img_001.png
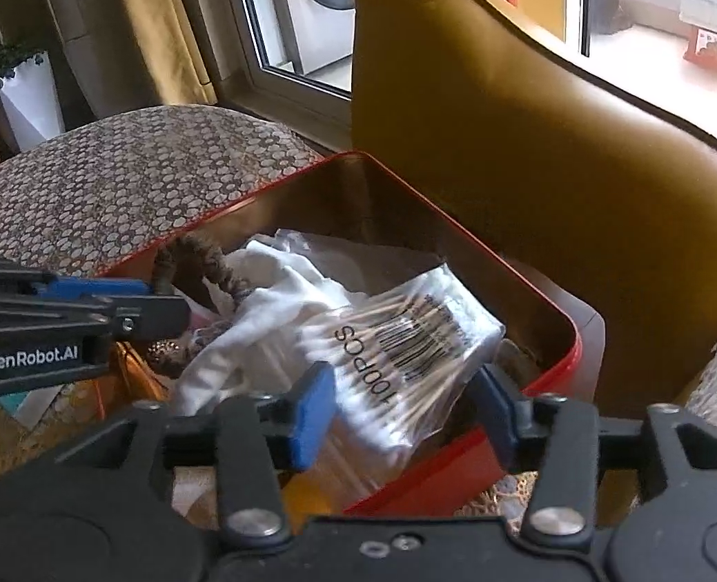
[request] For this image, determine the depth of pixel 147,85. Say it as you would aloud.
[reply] Five feet.
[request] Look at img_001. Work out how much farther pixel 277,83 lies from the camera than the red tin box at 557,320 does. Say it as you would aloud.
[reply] Four feet.
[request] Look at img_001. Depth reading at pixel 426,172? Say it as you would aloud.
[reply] Two feet.
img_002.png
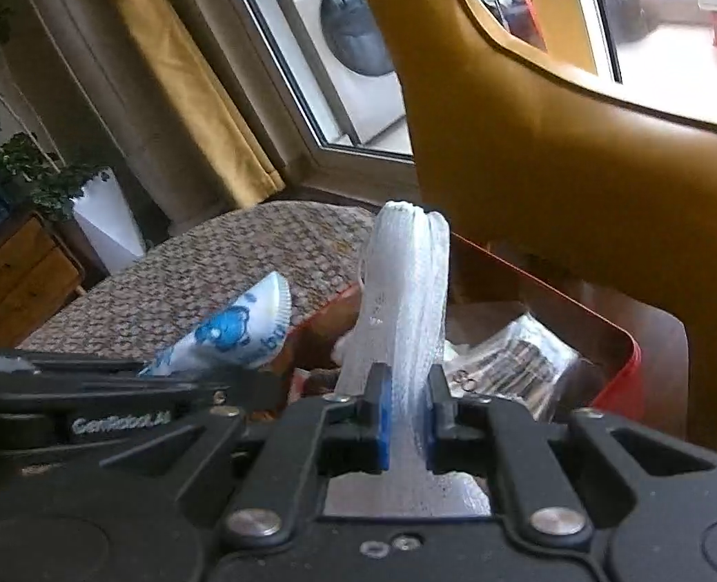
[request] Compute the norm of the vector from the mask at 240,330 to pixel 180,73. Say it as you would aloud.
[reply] Five feet.
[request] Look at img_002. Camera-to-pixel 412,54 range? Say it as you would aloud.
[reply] Two feet.
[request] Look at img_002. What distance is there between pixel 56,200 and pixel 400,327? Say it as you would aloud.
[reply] Six feet.
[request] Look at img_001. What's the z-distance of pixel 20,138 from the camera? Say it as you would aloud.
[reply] Five feet.
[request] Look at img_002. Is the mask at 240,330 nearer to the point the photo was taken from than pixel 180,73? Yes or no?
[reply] Yes.
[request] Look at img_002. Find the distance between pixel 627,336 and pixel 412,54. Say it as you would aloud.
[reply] Two feet.
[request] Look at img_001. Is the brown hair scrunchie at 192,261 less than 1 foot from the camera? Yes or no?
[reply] Yes.
